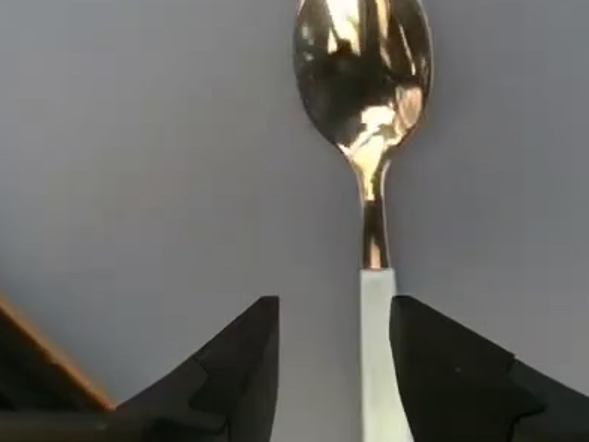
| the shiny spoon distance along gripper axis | 1.2cm. |
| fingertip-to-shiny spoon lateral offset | Right: 0.5cm. |
